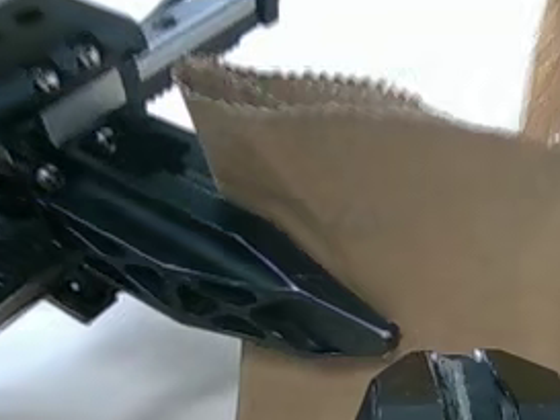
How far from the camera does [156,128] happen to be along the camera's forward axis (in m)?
0.17

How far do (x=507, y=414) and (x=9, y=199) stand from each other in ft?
0.40

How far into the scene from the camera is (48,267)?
172mm

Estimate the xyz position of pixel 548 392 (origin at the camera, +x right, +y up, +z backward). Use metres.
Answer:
(0.026, -0.017, -0.074)

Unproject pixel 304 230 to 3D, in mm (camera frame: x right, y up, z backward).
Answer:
(4, -4, -139)

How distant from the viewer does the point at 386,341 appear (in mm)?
128

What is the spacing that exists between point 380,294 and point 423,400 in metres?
0.06

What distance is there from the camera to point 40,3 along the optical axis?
17.1 cm

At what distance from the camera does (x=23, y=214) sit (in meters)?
0.17

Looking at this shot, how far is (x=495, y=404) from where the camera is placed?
0.242ft

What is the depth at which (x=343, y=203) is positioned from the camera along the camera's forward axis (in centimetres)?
13.3

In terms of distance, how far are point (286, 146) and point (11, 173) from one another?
0.181 ft

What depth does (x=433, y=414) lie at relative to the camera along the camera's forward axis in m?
0.07

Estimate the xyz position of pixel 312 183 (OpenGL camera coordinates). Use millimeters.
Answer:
(6, 4, -135)

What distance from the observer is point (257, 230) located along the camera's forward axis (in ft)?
0.46

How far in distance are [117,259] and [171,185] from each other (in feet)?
0.06
